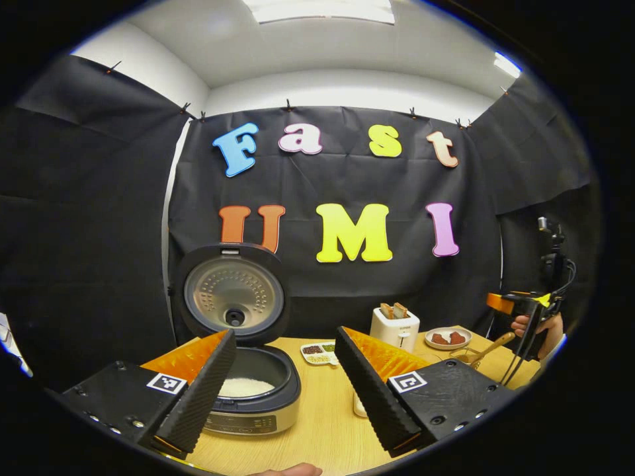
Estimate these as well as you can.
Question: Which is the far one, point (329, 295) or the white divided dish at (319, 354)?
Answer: point (329, 295)

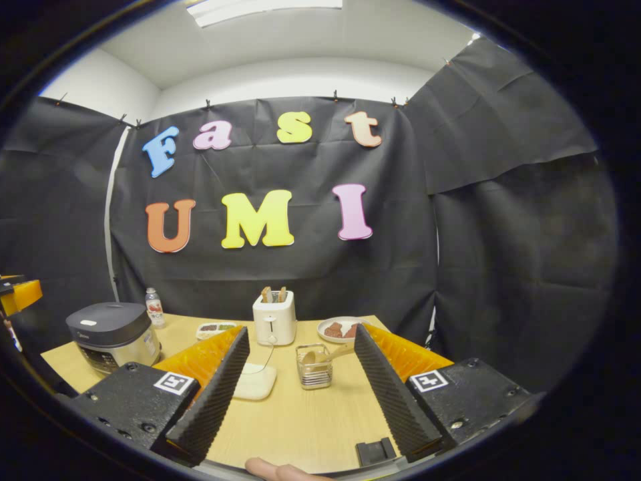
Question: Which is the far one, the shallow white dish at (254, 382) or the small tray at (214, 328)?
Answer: the small tray

